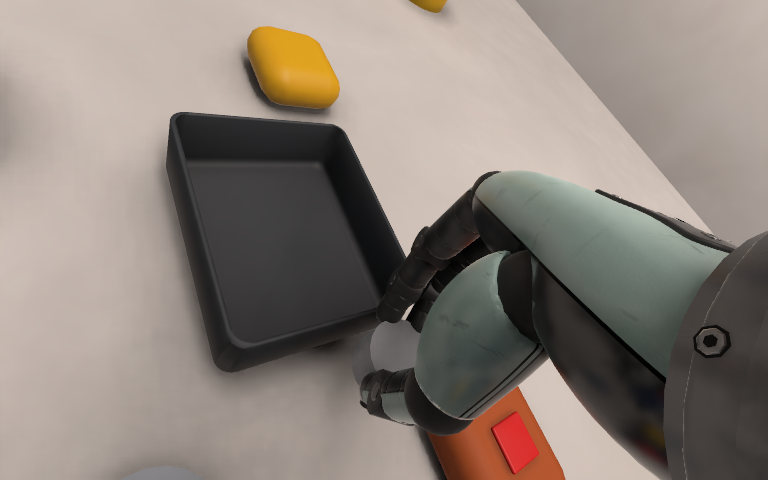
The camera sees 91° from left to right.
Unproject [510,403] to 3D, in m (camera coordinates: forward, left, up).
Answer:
(0.238, -0.080, -0.103)

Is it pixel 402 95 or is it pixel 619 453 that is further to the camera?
pixel 402 95

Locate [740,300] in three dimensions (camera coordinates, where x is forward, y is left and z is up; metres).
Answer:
(0.044, -0.042, -0.007)

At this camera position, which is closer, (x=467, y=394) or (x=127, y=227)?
(x=467, y=394)

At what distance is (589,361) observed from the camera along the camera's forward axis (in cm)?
6.3

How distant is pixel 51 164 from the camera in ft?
0.712

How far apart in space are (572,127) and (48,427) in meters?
0.776

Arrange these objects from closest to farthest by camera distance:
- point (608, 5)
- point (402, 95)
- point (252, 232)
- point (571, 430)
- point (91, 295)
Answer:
point (91, 295)
point (252, 232)
point (571, 430)
point (402, 95)
point (608, 5)

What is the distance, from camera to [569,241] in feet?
0.249

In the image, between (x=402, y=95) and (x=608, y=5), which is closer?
(x=402, y=95)

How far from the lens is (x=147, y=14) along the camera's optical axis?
12.59 inches

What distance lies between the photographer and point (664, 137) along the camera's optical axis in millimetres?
1296

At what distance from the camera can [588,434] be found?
0.305 m

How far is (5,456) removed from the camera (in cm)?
14.9

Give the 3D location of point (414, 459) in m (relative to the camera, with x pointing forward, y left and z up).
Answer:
(0.227, -0.018, -0.132)

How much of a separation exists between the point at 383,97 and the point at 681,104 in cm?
131.2

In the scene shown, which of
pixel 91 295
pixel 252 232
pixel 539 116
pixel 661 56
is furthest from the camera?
pixel 661 56

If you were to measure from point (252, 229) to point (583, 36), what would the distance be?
5.499 ft

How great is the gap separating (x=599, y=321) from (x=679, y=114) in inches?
62.38

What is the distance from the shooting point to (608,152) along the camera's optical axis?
715 millimetres

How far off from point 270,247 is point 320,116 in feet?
0.530

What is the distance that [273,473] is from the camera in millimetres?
189

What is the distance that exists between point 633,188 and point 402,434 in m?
0.655
